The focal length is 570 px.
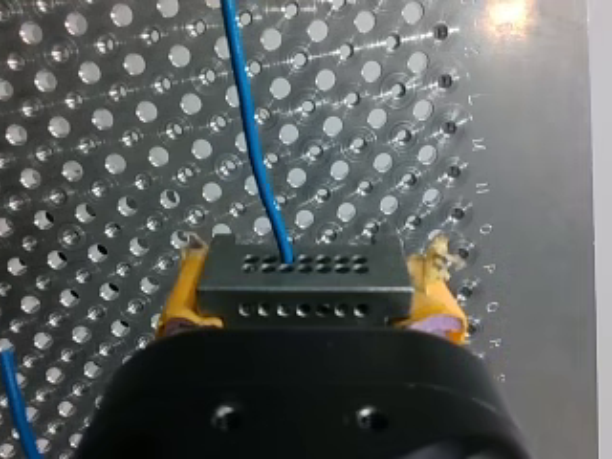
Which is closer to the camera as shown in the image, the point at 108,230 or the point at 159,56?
the point at 159,56

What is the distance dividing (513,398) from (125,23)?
0.26 m

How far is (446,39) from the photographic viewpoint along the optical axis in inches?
9.71

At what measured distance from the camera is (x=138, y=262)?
0.28 meters

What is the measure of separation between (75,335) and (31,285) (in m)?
0.03

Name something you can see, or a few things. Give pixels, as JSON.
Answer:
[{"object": "black connector", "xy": [297, 274]}, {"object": "blue cable", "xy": [253, 144]}]

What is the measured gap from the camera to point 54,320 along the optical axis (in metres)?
0.29

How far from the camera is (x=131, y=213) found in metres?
0.27

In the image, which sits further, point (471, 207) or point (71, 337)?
point (71, 337)

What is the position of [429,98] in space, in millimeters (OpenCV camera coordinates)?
(54, -58, 254)

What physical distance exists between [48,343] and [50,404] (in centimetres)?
3.6

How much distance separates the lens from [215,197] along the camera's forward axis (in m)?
0.27

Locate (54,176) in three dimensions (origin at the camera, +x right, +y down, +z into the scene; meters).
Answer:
(-0.116, -0.024, 0.265)

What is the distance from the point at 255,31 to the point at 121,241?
116 mm

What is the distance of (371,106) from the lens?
25.5cm

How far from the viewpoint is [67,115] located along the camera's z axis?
0.842 feet

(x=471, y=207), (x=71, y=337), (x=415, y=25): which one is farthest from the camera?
(x=71, y=337)

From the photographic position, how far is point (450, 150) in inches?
10.25
